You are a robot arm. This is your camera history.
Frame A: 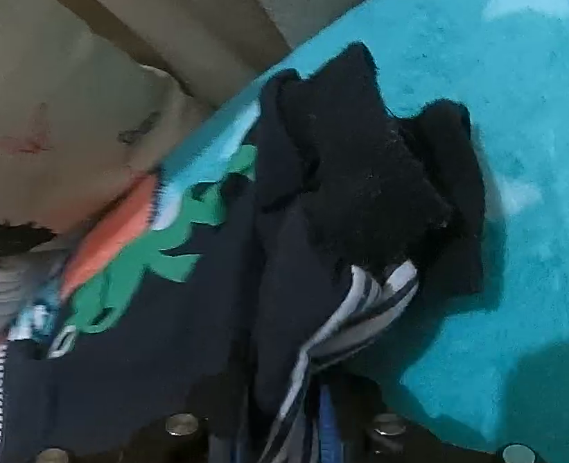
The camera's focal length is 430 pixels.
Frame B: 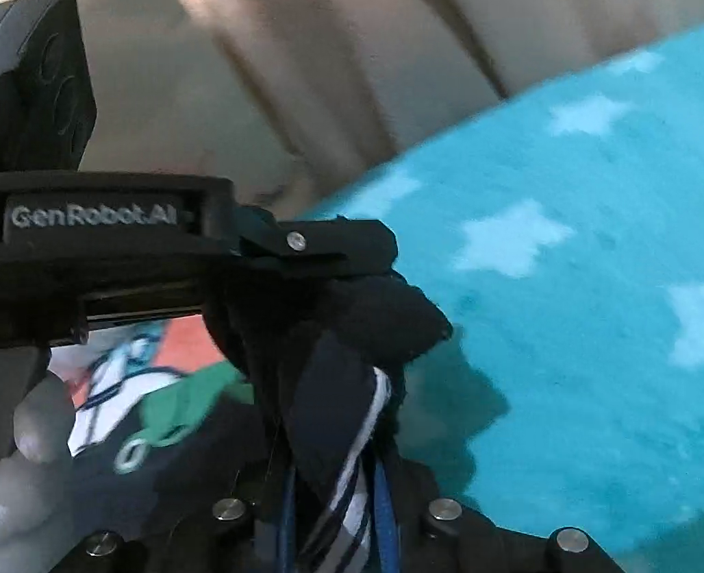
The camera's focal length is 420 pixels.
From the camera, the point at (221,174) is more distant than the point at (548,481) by 19cm.
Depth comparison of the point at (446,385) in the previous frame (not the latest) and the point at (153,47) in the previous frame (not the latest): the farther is the point at (153,47) in the previous frame (not the latest).
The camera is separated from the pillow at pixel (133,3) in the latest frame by 19cm.
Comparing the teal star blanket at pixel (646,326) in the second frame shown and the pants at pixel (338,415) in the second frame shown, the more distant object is the teal star blanket.
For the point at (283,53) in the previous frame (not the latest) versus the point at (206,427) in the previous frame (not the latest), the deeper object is the point at (283,53) in the previous frame (not the latest).
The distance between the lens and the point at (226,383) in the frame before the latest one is 10cm.
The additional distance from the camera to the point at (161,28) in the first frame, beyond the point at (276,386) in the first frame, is 14cm.
